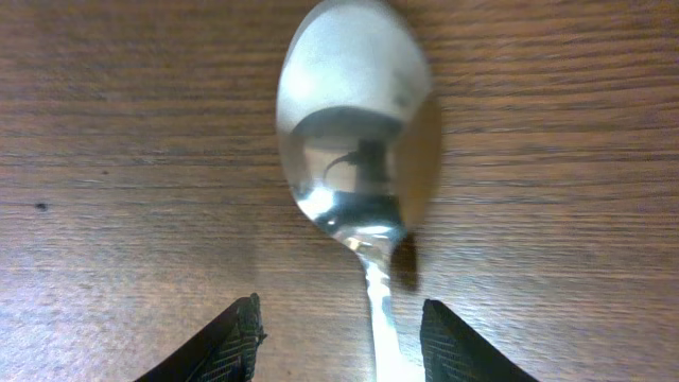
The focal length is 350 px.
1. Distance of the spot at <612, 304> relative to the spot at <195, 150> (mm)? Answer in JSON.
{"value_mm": 138}
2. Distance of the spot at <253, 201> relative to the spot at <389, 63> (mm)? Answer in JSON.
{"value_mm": 57}
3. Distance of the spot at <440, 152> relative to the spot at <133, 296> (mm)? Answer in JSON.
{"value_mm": 112}
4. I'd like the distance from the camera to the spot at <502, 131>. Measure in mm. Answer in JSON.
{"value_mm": 99}
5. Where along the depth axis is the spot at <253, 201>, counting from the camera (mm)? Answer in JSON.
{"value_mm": 107}
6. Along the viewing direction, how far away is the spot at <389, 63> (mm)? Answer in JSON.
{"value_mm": 85}
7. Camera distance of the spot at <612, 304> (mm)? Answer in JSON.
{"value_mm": 106}
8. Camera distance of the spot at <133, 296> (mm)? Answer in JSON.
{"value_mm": 117}
